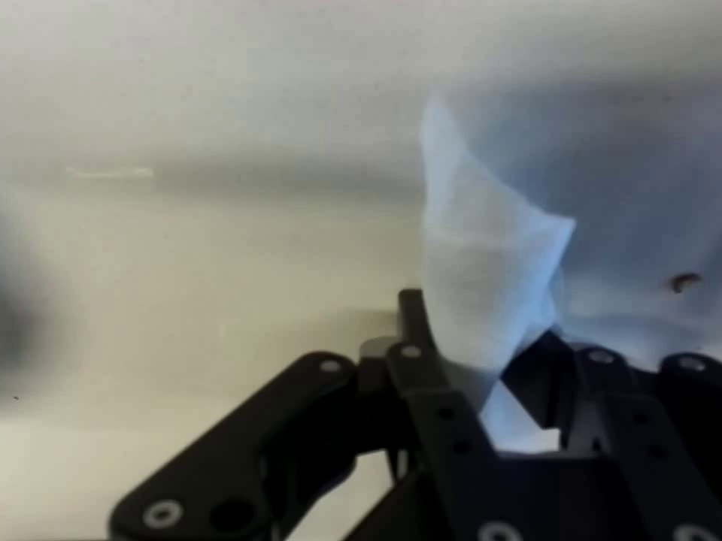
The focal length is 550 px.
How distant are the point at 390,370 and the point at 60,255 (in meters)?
0.114

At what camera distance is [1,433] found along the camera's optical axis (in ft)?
0.783

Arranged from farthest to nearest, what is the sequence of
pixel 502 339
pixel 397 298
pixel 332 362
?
pixel 397 298
pixel 502 339
pixel 332 362

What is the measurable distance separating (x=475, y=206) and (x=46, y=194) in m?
0.119

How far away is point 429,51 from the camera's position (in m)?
0.123

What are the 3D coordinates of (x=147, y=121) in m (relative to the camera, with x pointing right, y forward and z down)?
(-0.054, 0.139, -0.038)

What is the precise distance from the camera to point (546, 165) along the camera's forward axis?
138mm

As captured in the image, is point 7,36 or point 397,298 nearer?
point 7,36

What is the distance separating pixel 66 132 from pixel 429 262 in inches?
3.96

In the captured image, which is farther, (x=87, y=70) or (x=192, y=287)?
(x=192, y=287)

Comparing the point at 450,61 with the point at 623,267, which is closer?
the point at 450,61

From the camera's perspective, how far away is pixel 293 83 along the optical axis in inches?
5.13

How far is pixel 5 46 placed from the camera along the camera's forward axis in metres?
0.130

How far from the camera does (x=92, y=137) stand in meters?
0.143

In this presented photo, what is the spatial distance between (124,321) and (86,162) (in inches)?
2.39

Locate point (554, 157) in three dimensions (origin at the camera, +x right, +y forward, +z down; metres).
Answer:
(0.048, 0.137, -0.028)

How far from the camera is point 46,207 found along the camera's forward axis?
0.159m

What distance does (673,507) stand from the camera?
0.073m

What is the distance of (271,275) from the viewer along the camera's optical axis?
0.553ft

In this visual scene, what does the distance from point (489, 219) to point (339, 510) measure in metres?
0.180

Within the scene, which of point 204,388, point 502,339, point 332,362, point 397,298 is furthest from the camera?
point 204,388

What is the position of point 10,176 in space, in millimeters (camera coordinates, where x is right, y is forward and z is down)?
(-97, 153, -26)

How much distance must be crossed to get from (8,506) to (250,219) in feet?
0.785
